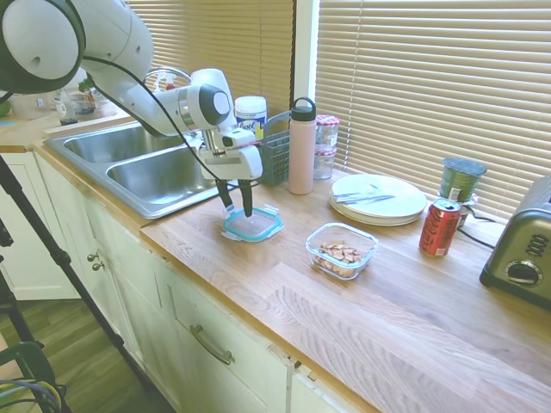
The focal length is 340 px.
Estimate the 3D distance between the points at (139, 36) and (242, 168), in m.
0.36
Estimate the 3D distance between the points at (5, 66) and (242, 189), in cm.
54.6
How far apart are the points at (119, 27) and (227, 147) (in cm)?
35.2
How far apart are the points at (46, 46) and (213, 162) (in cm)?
54.5
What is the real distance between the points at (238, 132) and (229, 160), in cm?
7.2
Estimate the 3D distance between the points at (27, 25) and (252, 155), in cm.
49.4
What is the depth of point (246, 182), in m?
0.80
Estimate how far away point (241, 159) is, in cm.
76.2
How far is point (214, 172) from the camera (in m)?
0.85
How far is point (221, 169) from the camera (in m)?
0.83
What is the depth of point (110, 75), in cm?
47.5
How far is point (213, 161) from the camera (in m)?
0.84
